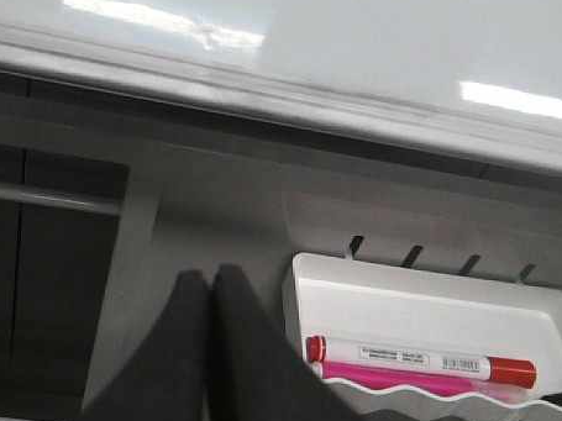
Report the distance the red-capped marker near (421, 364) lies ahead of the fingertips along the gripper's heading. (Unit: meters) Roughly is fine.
It's 0.20 m.
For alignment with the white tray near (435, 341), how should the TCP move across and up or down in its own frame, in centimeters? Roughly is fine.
Go 14 cm right and 18 cm down.
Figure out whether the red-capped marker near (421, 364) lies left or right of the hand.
The answer is right.
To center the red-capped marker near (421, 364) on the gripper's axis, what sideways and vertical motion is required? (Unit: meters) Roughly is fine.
Shift 0.13 m right and 0.18 m down.
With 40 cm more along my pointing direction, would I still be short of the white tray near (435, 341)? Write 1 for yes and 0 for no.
0
